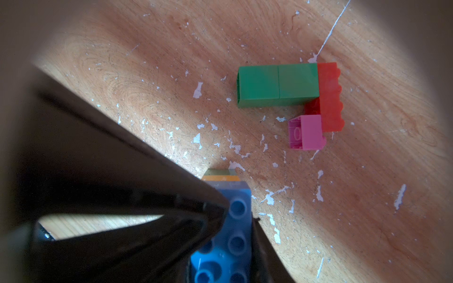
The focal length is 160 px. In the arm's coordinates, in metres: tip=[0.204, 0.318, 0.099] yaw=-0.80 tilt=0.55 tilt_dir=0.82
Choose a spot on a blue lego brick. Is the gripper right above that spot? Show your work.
Blue lego brick: at (220, 261)
Going straight down, the gripper lands at: (223, 229)
Offset right in the picture: about 0.000 m
Offset up in the picture: about -0.006 m
Picture right, in the arm's axes = (cos(yaw), sin(yaw)) = (cos(-0.80), sin(-0.80)) = (0.697, -0.717)
Picture up, in the arm's axes = (-sin(yaw), cos(yaw)) = (0.717, 0.697)
Move = offset right * picture right + offset up * picture up = 0.000 * (0.697, -0.717) + (-0.006) * (0.717, 0.697) = (-0.004, -0.004) m
New position = tip + move = (0.204, 0.318) + (-0.004, -0.004) = (0.200, 0.314) m
Length of the move = sqrt((-0.004)^2 + (-0.004)^2) = 0.006 m
Lined up (within 0.02 m)? 0.006 < 0.02, so yes
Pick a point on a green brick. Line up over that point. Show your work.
Green brick: at (271, 85)
Going straight down, the gripper lands at: (223, 229)
Offset right in the picture: about 0.044 m
Offset up in the picture: about 0.102 m
Picture right, in the arm's axes = (cos(yaw), sin(yaw)) = (cos(-0.80), sin(-0.80)) = (0.697, -0.717)
Picture up, in the arm's axes = (-sin(yaw), cos(yaw)) = (0.717, 0.697)
Move = offset right * picture right + offset up * picture up = 0.044 * (0.697, -0.717) + 0.102 * (0.717, 0.697) = (0.104, 0.040) m
New position = tip + move = (0.204, 0.318) + (0.104, 0.040) = (0.308, 0.358) m
Length of the move = sqrt(0.104^2 + 0.040^2) = 0.111 m
Lined up to begin with (within 0.02 m)? 0.111 >= 0.02, so no
